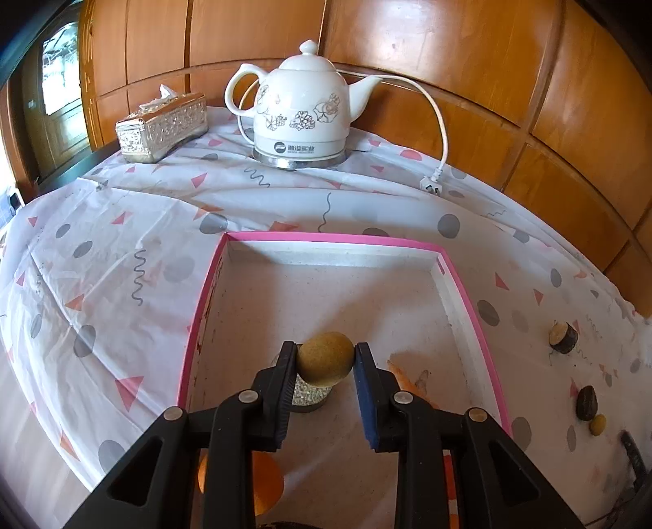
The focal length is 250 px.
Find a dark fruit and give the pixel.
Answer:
[587, 401]

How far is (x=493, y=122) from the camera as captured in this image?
28.1cm

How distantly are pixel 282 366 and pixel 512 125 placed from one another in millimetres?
483

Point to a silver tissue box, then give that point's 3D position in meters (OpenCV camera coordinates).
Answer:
(162, 127), at (-0.284, -0.277, 0.306)

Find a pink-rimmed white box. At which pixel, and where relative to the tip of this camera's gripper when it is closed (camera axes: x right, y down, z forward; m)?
[334, 238], offset (0.008, -0.071, 0.065)

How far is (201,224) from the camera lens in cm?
22.6

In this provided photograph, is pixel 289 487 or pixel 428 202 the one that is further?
pixel 428 202

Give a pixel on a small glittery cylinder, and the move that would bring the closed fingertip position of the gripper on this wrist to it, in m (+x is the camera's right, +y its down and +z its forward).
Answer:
[311,397], offset (-0.006, 0.021, -0.016)

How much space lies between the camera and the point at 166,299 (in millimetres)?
171

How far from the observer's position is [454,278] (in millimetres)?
184

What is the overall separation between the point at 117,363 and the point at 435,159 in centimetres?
49.7

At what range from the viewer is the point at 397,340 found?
0.170 m

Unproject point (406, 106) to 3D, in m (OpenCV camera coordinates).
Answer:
(0.141, -0.304, 0.333)

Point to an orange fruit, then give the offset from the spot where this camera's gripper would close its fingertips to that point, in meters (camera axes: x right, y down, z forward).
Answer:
(267, 482), offset (-0.024, 0.051, -0.050)

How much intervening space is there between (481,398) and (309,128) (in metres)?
0.343

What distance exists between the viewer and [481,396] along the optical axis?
5.28 inches

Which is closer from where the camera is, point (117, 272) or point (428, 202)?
point (117, 272)

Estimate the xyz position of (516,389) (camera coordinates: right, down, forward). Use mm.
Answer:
(165, 90, 153)

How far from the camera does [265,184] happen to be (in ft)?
0.914

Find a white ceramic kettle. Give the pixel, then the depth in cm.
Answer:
(301,114), 26.6 cm

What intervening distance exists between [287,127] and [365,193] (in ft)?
0.466

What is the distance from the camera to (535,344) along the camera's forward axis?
7.39 inches
